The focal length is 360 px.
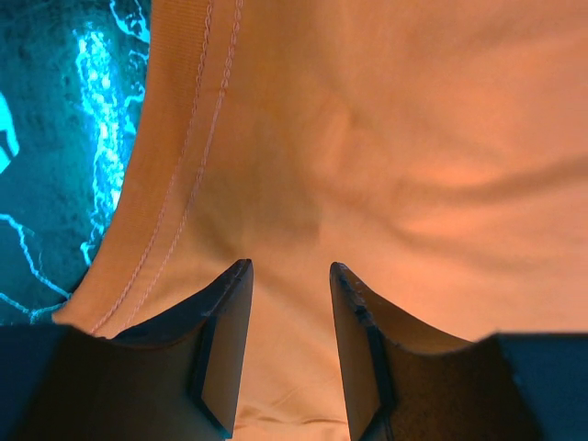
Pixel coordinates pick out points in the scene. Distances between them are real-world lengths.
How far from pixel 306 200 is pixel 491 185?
0.315 feet

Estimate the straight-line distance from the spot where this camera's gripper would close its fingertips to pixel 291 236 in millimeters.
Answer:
22

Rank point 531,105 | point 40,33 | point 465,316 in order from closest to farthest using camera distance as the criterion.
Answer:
point 40,33 → point 531,105 → point 465,316

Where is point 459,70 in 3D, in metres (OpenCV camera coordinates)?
(0.066, -0.062, 0.143)

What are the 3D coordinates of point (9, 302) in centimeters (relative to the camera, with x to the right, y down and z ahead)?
(-12.2, 3.4, 15.1)

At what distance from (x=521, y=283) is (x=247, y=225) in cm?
18.6

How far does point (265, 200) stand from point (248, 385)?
12.4 cm

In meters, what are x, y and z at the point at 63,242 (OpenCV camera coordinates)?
(-0.093, 0.007, 0.142)

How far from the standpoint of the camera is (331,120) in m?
0.14

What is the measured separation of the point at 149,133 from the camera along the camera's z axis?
0.419 ft

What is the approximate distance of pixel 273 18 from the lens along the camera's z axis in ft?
0.39

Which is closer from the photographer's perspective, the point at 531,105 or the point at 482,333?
the point at 531,105

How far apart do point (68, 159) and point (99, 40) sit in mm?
42

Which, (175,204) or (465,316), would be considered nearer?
(175,204)

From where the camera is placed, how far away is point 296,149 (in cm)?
14.5

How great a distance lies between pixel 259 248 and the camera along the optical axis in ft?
0.55

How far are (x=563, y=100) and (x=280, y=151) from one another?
133mm

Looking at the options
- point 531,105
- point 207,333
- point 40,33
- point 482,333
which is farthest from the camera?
point 482,333

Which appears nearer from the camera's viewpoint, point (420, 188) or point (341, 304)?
point (341, 304)

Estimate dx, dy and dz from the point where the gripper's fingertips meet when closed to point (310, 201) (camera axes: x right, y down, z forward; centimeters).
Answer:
(0.8, -2.9, 1.0)

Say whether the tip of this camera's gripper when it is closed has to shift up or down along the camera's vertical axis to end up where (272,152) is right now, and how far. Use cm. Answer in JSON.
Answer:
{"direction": "up", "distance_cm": 4.8}

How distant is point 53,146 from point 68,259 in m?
0.05

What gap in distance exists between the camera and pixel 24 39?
0.11m

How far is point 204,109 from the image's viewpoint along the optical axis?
12.8cm

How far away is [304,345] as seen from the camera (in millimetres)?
209

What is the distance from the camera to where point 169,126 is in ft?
0.42

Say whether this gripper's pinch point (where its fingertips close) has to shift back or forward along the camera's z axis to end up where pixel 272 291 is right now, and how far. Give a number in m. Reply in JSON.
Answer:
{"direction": "forward", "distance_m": 0.033}
